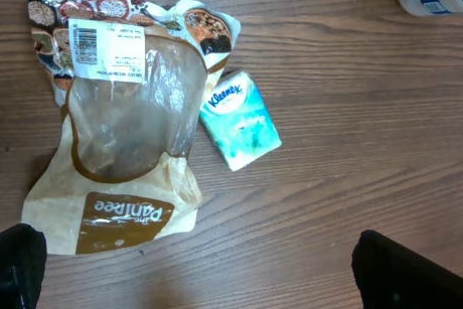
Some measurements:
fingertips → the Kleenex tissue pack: 18.7 cm
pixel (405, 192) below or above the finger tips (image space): above
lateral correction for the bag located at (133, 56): left
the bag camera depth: 22.1 cm
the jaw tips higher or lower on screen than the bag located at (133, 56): lower
